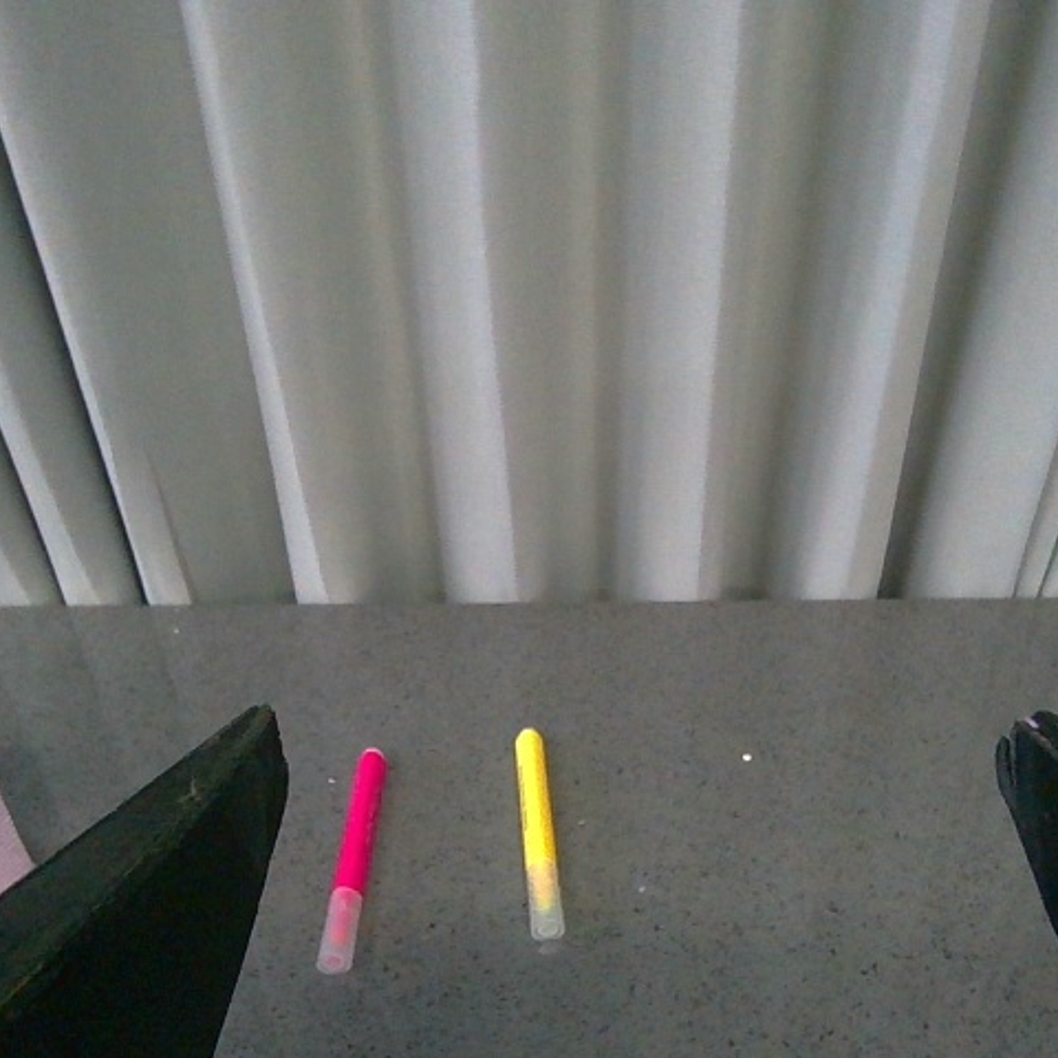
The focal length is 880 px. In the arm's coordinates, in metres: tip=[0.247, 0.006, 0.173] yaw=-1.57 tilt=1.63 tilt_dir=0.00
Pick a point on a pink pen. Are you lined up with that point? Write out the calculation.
Pink pen: pixel (353, 860)
Where the gripper would land if it went straight down: below the picture
Offset right in the picture ≈ -0.119 m
Offset up in the picture ≈ 0.237 m
Picture right, in the arm's axes = (cos(yaw), sin(yaw)) = (cos(-1.57), sin(-1.57)) = (0.001, -1.000)
Picture up, in the arm's axes = (-sin(yaw), cos(yaw)) = (1.000, 0.001)
Move = offset right × picture right + offset up × picture up = -0.119 × (0.001, -1.000) + 0.237 × (1.000, 0.001) = (0.237, 0.119) m
Target = tip + move = (0.247, 0.006) + (0.237, 0.119) = (0.484, 0.125) m
Distance to move = √(0.237² + 0.119²) = 0.265 m
Lined up (within 0.02 m)? 0.265 ≥ 0.02, so no
